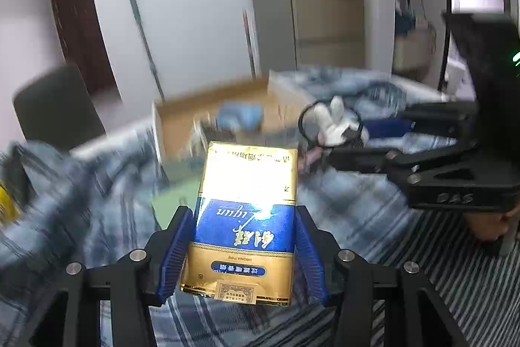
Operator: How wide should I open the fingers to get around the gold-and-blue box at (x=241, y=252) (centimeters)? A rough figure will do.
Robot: Approximately 5 centimeters.
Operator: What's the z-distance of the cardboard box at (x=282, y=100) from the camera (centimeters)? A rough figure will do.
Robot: About 43 centimeters.
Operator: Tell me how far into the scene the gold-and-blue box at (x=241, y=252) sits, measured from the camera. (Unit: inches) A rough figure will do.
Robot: Looks like 4 inches.
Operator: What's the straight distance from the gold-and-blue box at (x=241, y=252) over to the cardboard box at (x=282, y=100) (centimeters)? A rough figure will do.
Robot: Estimated: 37 centimeters.
